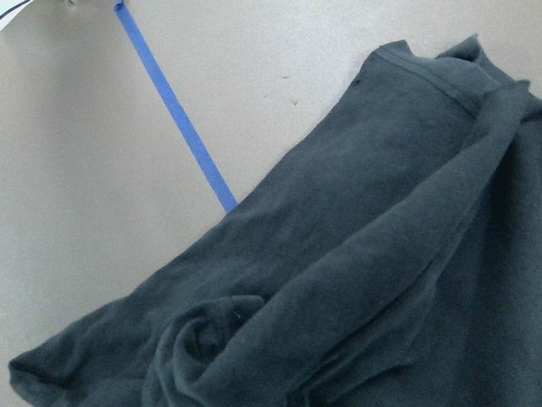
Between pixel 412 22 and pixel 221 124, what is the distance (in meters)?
0.145

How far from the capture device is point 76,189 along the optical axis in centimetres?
28.9

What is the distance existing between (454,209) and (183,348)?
14.5 centimetres

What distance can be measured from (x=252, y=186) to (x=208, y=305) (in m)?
0.085

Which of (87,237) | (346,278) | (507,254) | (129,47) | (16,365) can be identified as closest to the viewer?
(346,278)

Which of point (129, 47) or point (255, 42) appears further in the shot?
point (129, 47)

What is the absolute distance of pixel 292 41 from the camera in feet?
0.903

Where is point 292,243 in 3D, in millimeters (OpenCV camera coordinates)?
(13, 25, 239)

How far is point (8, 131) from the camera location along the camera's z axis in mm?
315

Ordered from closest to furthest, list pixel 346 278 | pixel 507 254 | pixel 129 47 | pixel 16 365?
pixel 346 278, pixel 507 254, pixel 16 365, pixel 129 47

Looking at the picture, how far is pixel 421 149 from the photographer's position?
0.235 meters

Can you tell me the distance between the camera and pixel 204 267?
251 millimetres

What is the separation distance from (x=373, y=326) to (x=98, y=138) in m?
0.234

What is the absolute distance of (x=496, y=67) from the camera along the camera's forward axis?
0.236 m

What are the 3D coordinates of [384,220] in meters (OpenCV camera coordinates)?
(0.053, 0.008, 0.185)

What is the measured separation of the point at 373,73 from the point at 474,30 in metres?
0.069

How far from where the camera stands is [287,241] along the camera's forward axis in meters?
0.240

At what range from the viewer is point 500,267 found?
20.9 centimetres

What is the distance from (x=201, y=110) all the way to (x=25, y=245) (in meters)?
0.164

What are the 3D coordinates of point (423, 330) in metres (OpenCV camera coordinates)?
(0.081, 0.068, 0.208)

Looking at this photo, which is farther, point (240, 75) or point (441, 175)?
point (240, 75)

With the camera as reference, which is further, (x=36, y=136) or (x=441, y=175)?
(x=36, y=136)

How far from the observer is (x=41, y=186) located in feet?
0.975
